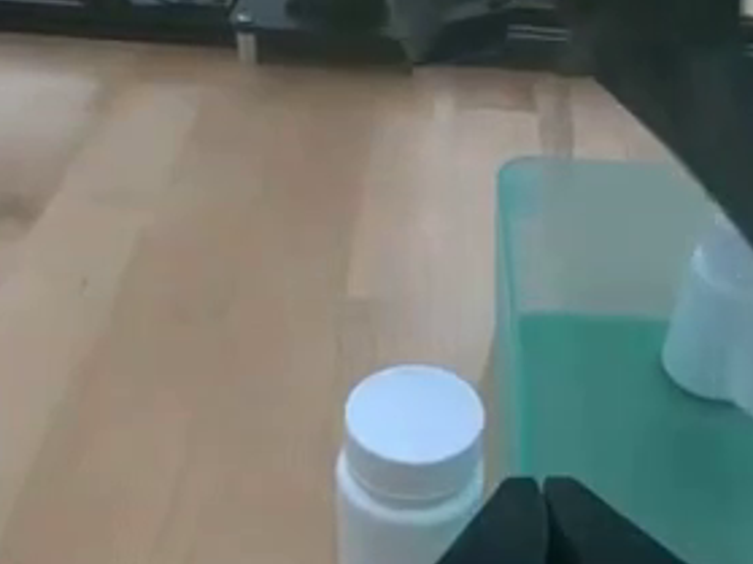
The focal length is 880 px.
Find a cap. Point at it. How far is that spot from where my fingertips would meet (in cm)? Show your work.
Where the fingertips would meet: at (536, 543), depth ≈ 10.9 cm
Cap: at (416, 411), depth ≈ 22.0 cm
Forward = object depth - fingertip depth = 22.0 - 10.9 = 11.1 cm
Right of the fingertips ≈ -1.9 cm
Down from the fingertips ≈ -1.4 cm
Straight-line distance = sqrt(forward^2 + right^2 + down^2) = sqrt(11.1^2 + (-1.9)^2 + (-1.4)^2) = 11.3 cm
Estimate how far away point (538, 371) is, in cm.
33.6
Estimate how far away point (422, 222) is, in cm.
40.6
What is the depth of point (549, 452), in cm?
30.6
